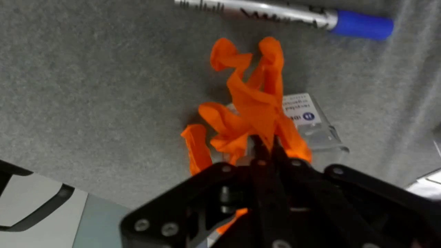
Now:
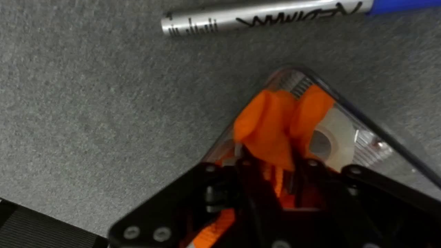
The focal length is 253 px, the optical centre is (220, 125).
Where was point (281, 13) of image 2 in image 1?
[275, 15]
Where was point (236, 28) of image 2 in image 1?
[236, 15]
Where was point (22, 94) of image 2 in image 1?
out of view
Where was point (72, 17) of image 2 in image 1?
out of view
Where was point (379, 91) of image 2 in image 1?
[315, 84]
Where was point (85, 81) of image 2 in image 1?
[65, 20]
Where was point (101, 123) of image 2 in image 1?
[71, 64]
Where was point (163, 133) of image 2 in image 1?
[136, 84]
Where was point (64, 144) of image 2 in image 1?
[17, 77]
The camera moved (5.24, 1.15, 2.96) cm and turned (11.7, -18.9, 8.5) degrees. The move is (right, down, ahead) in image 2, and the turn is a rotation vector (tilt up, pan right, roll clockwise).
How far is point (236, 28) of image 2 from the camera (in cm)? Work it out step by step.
In image 1: (236, 15)
Lens distortion: small
Without the rotation = (236, 15) rotated by (-11.7, 18.9, -8.5) degrees = (307, 60)
Shift in x = 307 - 236 = 71 px
Pixels from centre = 307 - 220 = 87 px
Depth = (focal length * move right - pixels from centre * move ahead) / shift = (253 * 5.24 - 87 * 2.96) / 71 = (1325.72 - 257.52) / 71 = 1068.2 / 71 = 15.0 cm
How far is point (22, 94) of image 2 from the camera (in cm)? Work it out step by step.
In image 1: out of view, so can't triangulate
Estimated depth ≈ 21.3 cm
